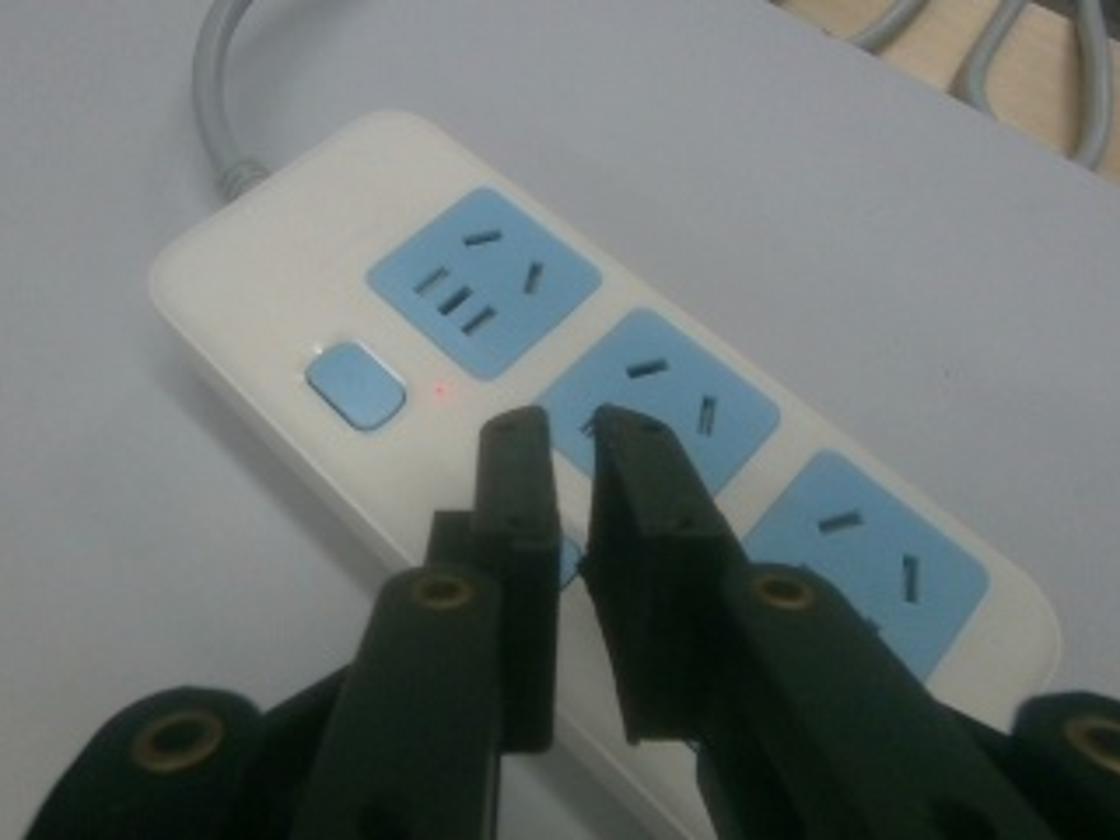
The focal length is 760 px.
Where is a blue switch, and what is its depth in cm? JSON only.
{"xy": [351, 383], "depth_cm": 13.7}
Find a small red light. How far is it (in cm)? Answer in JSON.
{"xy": [439, 390], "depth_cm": 13.7}
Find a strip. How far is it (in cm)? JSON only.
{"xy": [288, 278], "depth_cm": 14.7}
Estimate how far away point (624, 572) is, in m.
0.08
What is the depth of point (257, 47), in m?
0.22
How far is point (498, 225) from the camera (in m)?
0.15
